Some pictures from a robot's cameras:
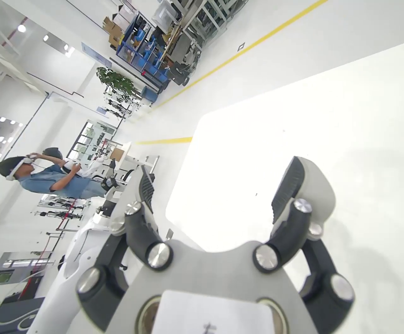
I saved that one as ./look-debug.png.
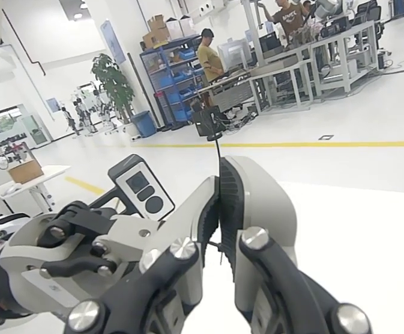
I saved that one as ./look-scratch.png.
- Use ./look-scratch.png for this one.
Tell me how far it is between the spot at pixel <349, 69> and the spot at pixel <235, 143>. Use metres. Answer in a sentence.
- The distance separating the spot at pixel <349, 69> and the spot at pixel <235, 143> is roughly 2.03 metres.
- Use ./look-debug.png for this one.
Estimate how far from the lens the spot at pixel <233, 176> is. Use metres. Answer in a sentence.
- The range from the camera to the spot at pixel <233, 176> is 0.49 metres.
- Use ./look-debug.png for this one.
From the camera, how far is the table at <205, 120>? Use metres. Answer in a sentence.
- Relative to the camera, the table at <205, 120> sits at a depth of 0.79 metres.
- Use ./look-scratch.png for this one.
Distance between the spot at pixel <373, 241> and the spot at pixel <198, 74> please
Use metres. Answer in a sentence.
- distance from the spot at pixel <373, 241> to the spot at pixel <198, 74> is roughly 4.76 metres
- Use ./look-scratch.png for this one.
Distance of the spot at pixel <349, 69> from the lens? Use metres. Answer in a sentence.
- The camera sees the spot at pixel <349, 69> at a depth of 3.74 metres.
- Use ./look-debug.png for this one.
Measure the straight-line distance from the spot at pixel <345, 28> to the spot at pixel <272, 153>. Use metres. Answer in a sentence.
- The estimated distance from the spot at pixel <272, 153> to the spot at pixel <345, 28> is 1.59 metres.
